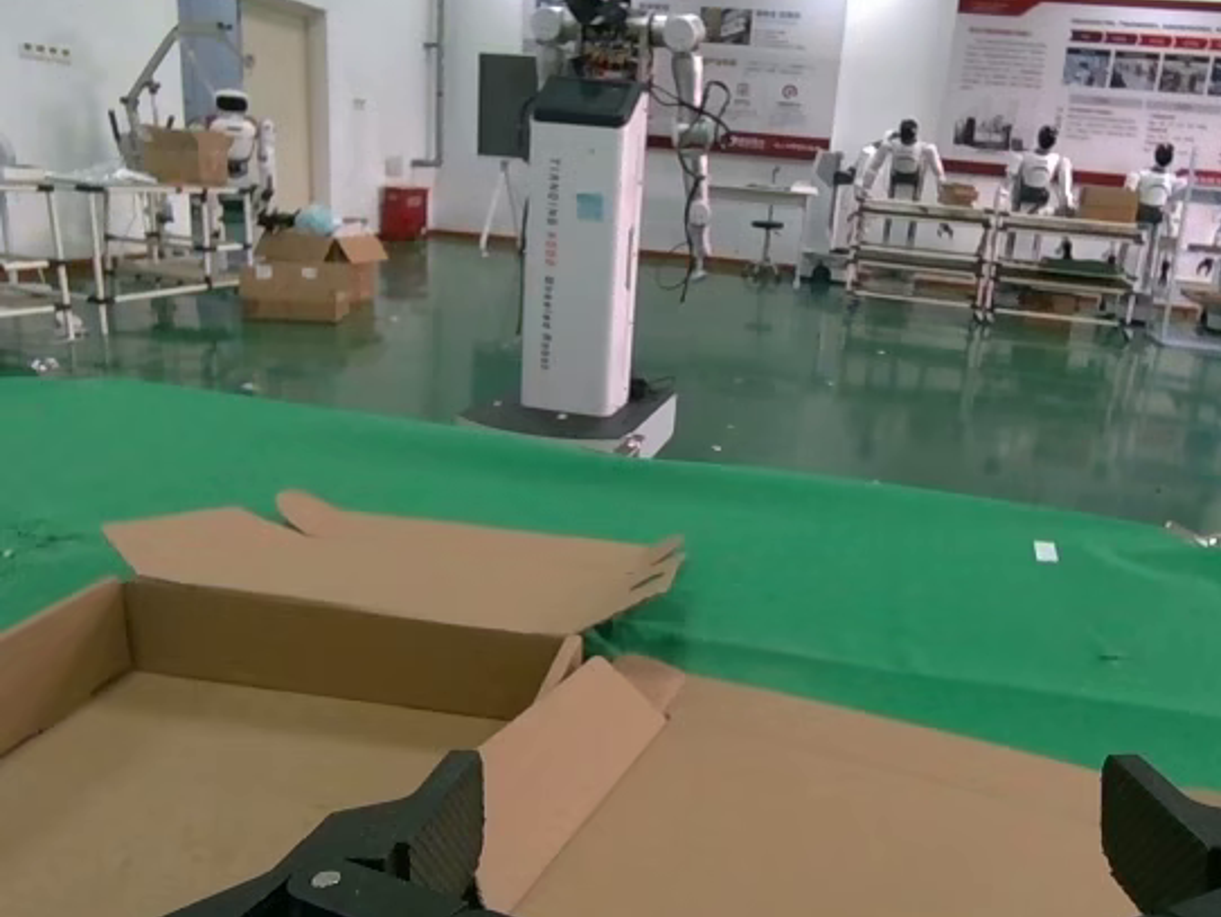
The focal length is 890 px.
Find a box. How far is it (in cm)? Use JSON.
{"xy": [176, 156], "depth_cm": 470.6}
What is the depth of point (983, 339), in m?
5.428
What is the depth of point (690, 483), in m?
0.788
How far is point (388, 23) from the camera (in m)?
6.590
